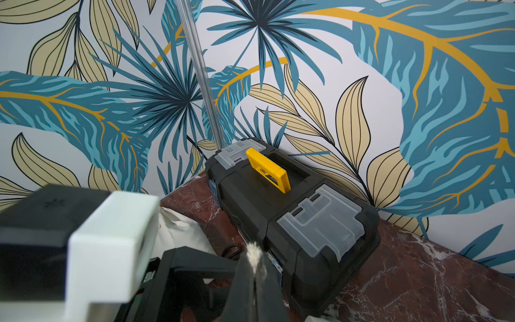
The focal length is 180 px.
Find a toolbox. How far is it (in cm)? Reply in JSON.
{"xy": [312, 225], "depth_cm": 30.4}
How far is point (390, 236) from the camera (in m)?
0.46
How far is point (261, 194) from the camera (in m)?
0.38
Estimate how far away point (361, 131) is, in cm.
44.2
